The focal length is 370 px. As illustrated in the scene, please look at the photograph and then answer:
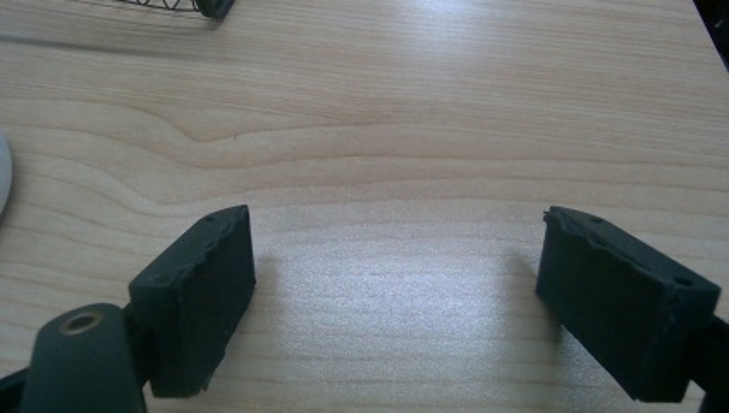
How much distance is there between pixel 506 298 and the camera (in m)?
0.102

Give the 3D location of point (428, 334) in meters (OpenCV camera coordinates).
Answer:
(0.017, 0.033, 0.097)

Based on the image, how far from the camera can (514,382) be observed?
92 millimetres

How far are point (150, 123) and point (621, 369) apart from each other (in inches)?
5.88

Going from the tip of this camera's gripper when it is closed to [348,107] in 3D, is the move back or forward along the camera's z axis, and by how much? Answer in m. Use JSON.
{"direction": "forward", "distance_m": 0.022}

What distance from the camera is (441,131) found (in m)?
0.129

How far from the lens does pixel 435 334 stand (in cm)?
9.7

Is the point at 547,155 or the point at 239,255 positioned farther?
the point at 547,155

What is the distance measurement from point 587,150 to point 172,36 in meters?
0.164

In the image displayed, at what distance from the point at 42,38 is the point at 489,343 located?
0.202 metres

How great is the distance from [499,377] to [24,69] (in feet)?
0.645

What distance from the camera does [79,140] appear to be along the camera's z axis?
12.7cm

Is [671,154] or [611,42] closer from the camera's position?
[671,154]

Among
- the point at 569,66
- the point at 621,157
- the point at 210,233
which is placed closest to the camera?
the point at 210,233

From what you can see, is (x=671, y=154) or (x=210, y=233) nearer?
(x=210, y=233)

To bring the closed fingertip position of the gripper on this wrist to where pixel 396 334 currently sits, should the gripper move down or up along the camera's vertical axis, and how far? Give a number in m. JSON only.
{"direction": "down", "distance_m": 0.025}

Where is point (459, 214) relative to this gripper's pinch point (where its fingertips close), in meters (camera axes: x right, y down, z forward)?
(0.021, -0.006, 0.002)

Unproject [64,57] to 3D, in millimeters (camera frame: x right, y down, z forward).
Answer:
(-118, -59, 147)

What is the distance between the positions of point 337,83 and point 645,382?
123 mm

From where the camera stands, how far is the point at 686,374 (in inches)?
2.37

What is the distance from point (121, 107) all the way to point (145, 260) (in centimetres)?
6.3

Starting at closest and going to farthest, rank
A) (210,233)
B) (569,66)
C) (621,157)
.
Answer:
(210,233) → (621,157) → (569,66)

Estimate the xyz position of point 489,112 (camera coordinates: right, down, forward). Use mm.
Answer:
(45, -34, 133)

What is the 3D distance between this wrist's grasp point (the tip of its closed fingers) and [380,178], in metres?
0.020

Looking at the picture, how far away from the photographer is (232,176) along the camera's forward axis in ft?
0.394

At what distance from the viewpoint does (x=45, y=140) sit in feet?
0.416

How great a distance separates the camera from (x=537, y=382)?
92 mm
